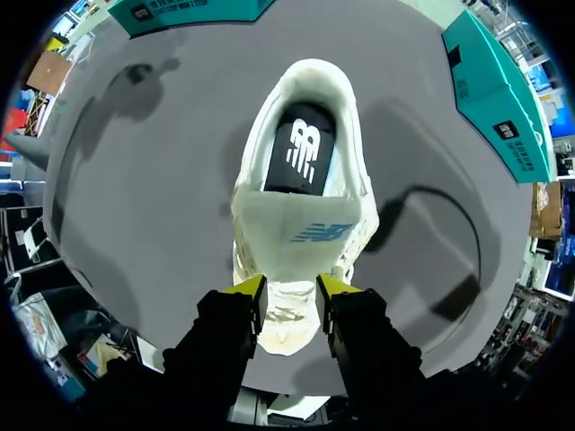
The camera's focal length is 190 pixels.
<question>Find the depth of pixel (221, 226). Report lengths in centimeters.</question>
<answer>21.5 centimeters</answer>
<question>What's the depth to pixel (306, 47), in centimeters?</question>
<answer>21.2 centimeters</answer>
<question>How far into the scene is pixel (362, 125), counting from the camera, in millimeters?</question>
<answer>218 millimeters</answer>
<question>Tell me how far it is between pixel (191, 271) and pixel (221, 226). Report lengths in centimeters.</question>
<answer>7.8 centimeters</answer>
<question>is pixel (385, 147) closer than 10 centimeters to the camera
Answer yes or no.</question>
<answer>no</answer>
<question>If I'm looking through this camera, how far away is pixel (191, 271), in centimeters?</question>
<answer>21.5 centimeters</answer>
